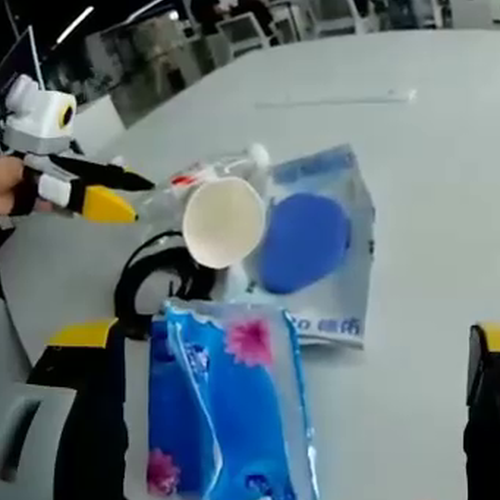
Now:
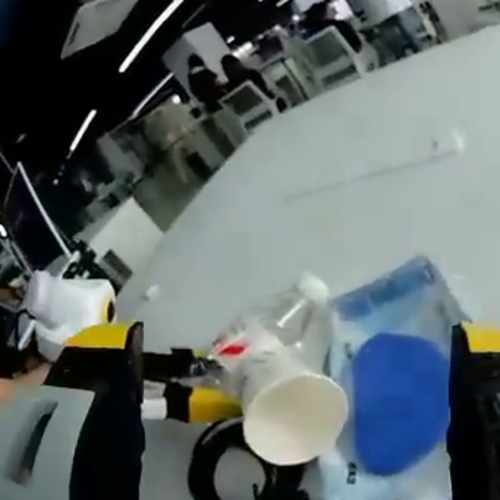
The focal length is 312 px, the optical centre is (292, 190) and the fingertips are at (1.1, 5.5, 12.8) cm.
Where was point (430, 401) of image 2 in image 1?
[326, 244]
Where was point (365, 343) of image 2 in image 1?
[287, 198]
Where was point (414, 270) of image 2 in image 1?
[338, 155]
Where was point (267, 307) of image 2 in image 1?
[220, 158]
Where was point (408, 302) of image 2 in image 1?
[328, 177]
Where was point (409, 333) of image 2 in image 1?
[322, 195]
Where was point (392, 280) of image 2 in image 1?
[320, 158]
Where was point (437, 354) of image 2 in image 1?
[340, 215]
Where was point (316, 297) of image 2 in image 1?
[259, 162]
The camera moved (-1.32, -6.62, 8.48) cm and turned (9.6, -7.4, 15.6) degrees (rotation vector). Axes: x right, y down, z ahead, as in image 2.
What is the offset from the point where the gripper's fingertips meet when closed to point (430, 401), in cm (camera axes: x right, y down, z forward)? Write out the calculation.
Same point in image 1: (326, 244)
Lens distortion: too large to triangulate
Depth ≈ 15.3 cm
Right of the camera ≈ 8.9 cm
Down from the camera ≈ 13.6 cm
Offset = (right, down, depth) - fingertips = (8.9, 13.6, 15.3) - (1.1, 5.5, 12.8) = (7.8, 8.1, 2.5) cm
If I closed now, would that point be between the fingertips? no
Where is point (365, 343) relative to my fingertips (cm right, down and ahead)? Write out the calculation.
Same point in image 1: (287, 198)
Lens distortion: too large to triangulate
Depth ≈ 22.0 cm
Right of the camera ≈ 5.8 cm
Down from the camera ≈ 12.1 cm
Offset = (right, down, depth) - fingertips = (5.8, 12.1, 22.0) - (1.1, 5.5, 12.8) = (4.7, 6.6, 9.2) cm
If I closed now, would that point be between the fingertips? no
